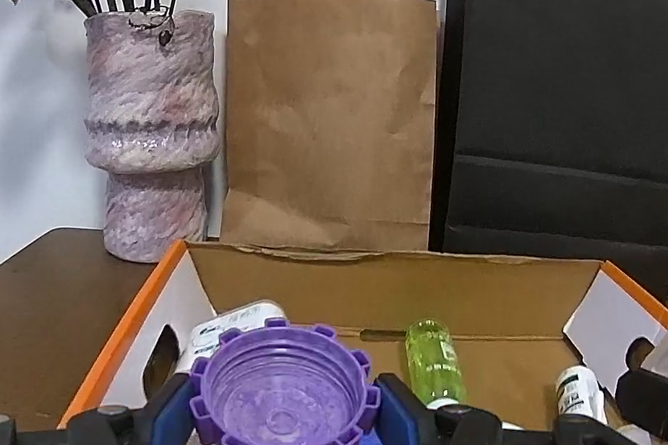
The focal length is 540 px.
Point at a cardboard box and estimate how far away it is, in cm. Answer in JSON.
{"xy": [434, 269], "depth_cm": 38.3}
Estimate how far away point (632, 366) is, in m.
0.305
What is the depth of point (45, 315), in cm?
41.3
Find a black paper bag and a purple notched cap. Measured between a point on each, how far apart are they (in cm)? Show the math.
Black paper bag: at (571, 104), depth ≈ 41.9 cm
Purple notched cap: at (282, 399), depth ≈ 14.9 cm
Gap across the image ≈ 30.9 cm
Depth gap = 41.9 − 14.9 = 27.0 cm
Total distance = √(gap across the image² + depth gap²) = √(30.9² + 27.0²) = 41.0 cm
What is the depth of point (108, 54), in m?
0.442
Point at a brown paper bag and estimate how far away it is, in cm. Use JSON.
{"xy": [330, 126], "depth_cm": 49.9}
